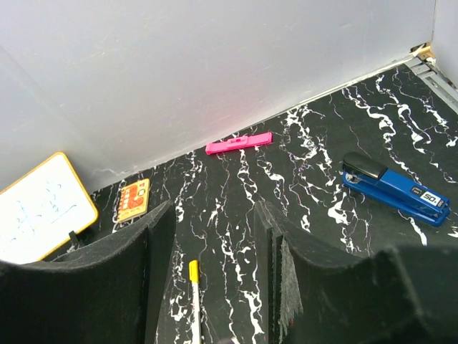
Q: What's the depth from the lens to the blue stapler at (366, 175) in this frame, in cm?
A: Roughly 40.7 cm from the viewpoint.
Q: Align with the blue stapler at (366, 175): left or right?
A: Right, that's it.
